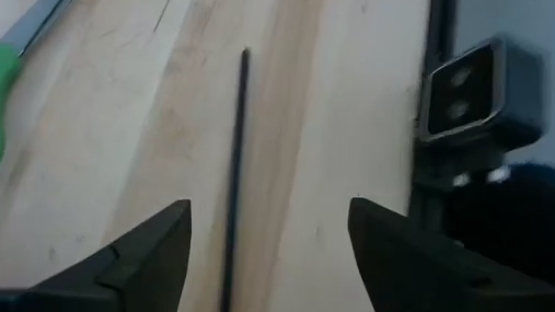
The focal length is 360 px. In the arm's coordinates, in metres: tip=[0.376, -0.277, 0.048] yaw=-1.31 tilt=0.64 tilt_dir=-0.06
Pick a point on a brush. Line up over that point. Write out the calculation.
Brush: at (235, 187)
Spot straight below the gripper: (232, 223)
Error right in the picture ≈ 0.001 m
Error up in the picture ≈ 0.016 m
Picture right, in the arm's axes = (cos(yaw), sin(yaw)) = (cos(-1.31), sin(-1.31)) = (0.258, -0.966)
Picture up, in the arm's axes = (-sin(yaw), cos(yaw)) = (0.966, 0.258)
Move = error right · picture right + error up · picture up = 0.001 · (0.258, -0.966) + 0.016 · (0.966, 0.258) = (0.016, 0.003) m
New position = tip + move = (0.376, -0.277) + (0.016, 0.003) = (0.392, -0.274) m
Length of the move = √(0.016² + 0.003²) = 0.016 m
Lined up before moving (within 0.02 m)? 0.016 < 0.02, so yes
